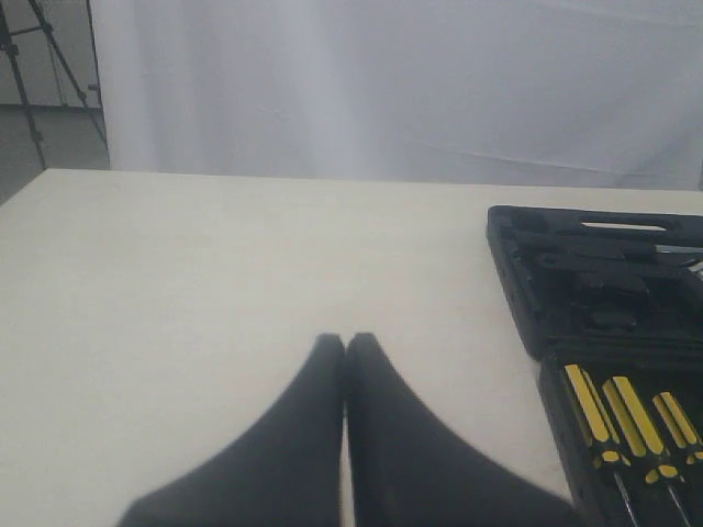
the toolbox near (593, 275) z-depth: 0.46 m
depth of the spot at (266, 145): 1.00 m
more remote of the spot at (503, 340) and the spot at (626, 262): the spot at (626, 262)
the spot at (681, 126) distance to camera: 1.05 m
